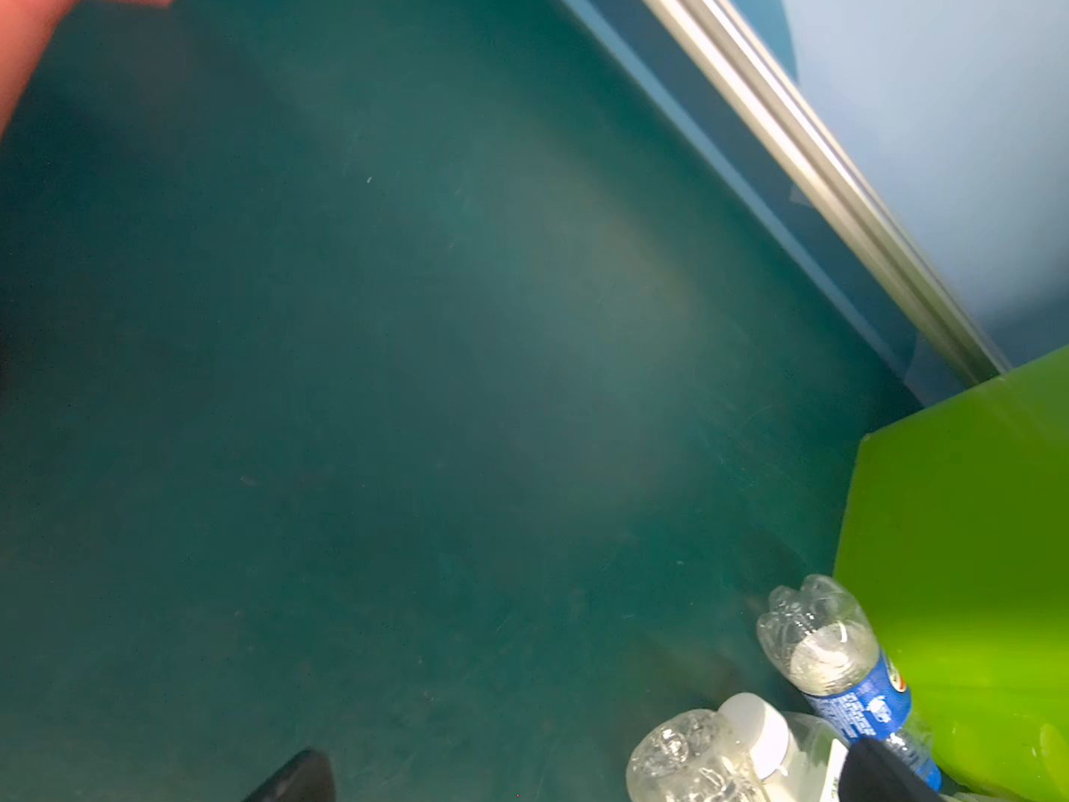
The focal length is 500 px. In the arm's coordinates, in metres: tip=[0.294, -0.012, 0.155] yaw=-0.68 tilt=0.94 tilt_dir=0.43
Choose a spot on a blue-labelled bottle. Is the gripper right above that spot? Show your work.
Blue-labelled bottle: at (813, 631)
Spot straight below the gripper: (394, 710)
Error right in the picture ≈ 0.221 m
Error up in the picture ≈ 0.032 m
Picture right, in the arm's axes = (cos(yaw), sin(yaw)) = (cos(-0.68), sin(-0.68)) = (0.778, -0.629)
Picture up, in the arm's axes = (-sin(yaw), cos(yaw)) = (0.629, 0.778)
Move = error right · picture right + error up · picture up = 0.221 · (0.778, -0.629) + 0.032 · (0.629, 0.778) = (0.192, -0.114) m
Target = tip + move = (0.294, -0.012) + (0.192, -0.114) = (0.486, -0.126) m
Distance to move = √(0.192² + (-0.114)²) = 0.223 m
Lined up (within 0.02 m)? 0.223 ≥ 0.02, so no
